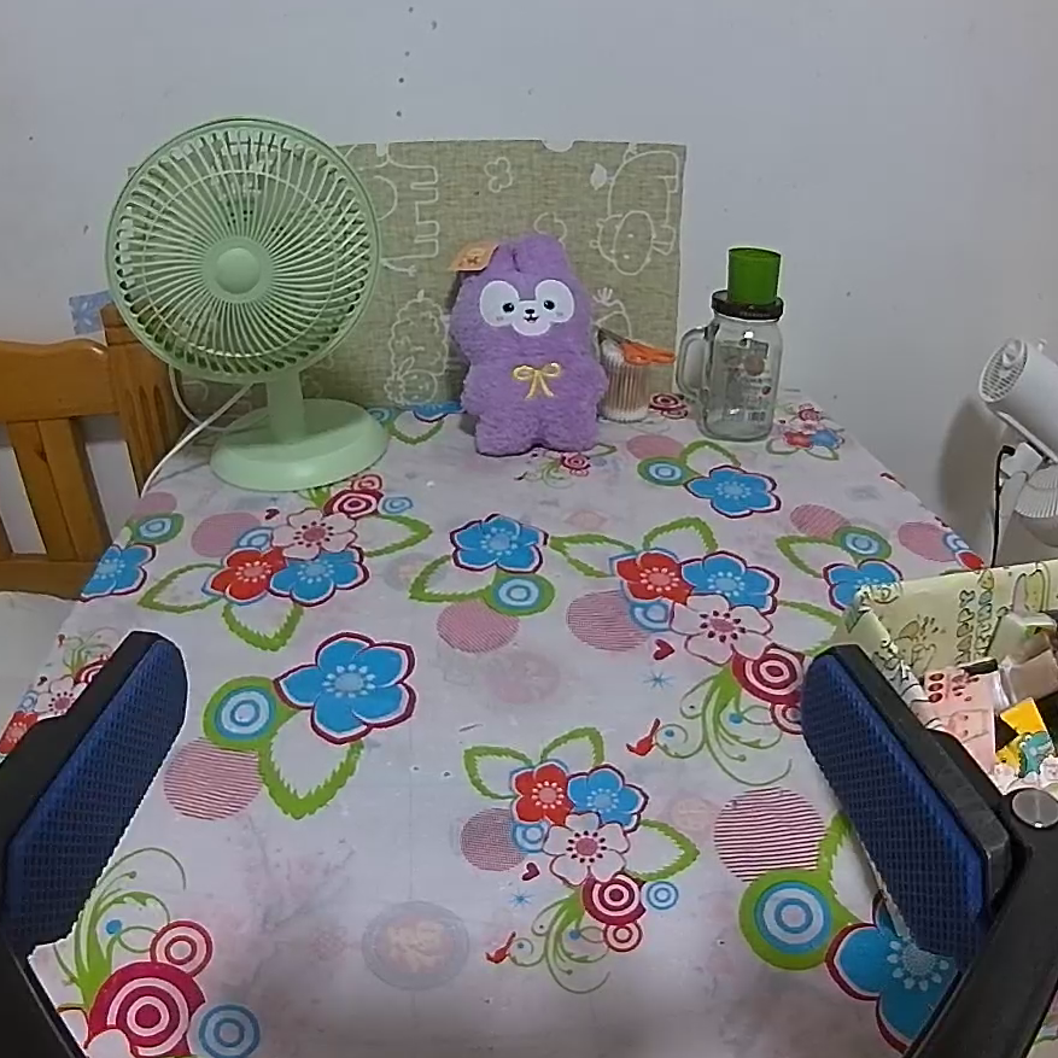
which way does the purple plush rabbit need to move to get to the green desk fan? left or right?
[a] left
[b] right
[a] left
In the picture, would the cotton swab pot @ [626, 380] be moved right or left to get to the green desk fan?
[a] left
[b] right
[a] left
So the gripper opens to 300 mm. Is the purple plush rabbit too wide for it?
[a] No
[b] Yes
[a] No
